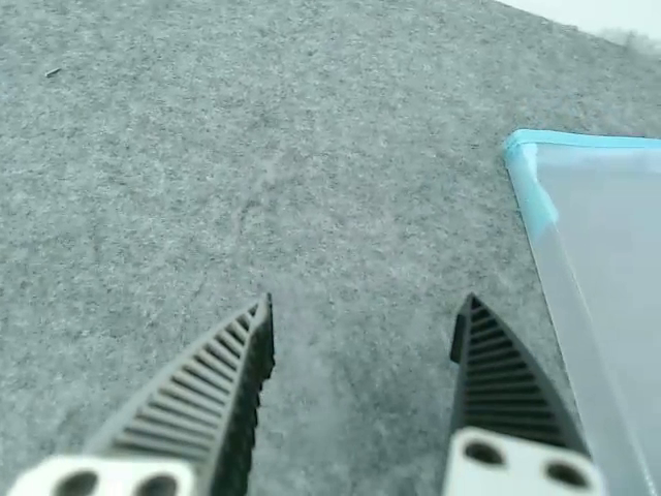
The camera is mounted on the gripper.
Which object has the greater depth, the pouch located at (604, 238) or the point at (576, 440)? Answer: The pouch located at (604, 238).
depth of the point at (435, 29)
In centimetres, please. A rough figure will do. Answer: 31 centimetres.
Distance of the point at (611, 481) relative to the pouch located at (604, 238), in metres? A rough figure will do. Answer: 0.12 metres.
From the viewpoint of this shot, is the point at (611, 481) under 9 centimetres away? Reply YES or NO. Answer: NO.
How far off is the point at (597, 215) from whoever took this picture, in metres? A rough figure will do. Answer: 0.26 metres.
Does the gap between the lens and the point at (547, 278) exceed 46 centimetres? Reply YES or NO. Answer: NO.
